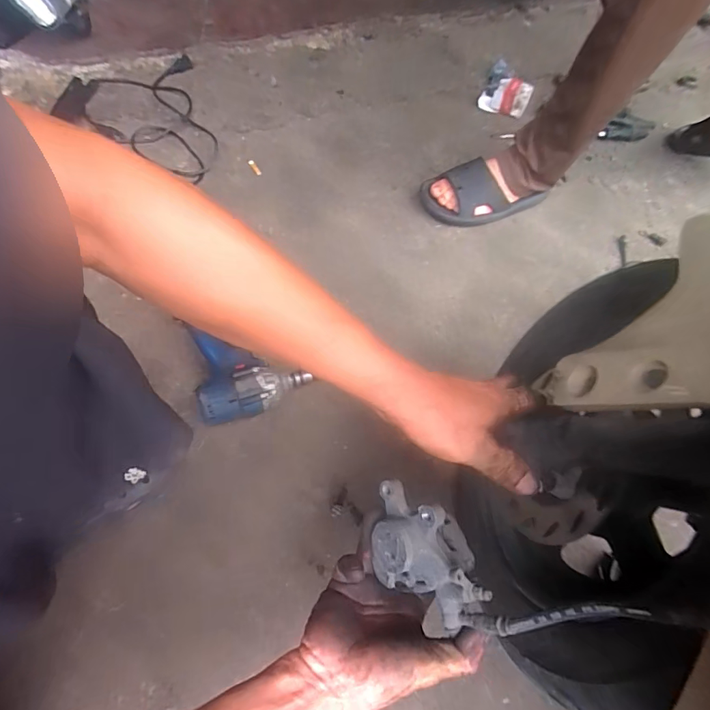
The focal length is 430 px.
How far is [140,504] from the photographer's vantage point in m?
0.51

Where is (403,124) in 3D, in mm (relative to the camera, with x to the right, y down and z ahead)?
(108, -511, 962)

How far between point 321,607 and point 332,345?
0.697ft

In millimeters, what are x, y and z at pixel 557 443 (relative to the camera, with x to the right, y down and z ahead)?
(157, 68, 335)

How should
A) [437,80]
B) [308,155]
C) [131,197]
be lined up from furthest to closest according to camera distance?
1. [437,80]
2. [308,155]
3. [131,197]

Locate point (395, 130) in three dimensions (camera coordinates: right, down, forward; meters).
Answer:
(0.089, -0.492, 0.952)

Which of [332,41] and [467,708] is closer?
[467,708]

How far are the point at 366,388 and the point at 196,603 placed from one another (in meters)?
0.39

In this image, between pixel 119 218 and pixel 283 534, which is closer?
pixel 119 218

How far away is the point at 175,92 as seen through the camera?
0.95 meters

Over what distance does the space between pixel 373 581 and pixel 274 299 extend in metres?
0.26

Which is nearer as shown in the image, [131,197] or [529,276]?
[131,197]

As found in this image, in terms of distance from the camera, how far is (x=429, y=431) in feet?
0.97

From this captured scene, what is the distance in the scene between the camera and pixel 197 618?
1.629ft

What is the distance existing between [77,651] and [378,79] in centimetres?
115.0

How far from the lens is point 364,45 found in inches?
41.55

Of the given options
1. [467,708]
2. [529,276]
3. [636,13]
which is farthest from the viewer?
[529,276]

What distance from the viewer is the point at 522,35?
106.9cm

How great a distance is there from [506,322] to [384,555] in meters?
0.49

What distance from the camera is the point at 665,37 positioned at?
545 mm

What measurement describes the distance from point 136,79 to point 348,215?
0.64m

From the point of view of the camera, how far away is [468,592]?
1.007 ft

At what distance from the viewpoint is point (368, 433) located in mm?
594
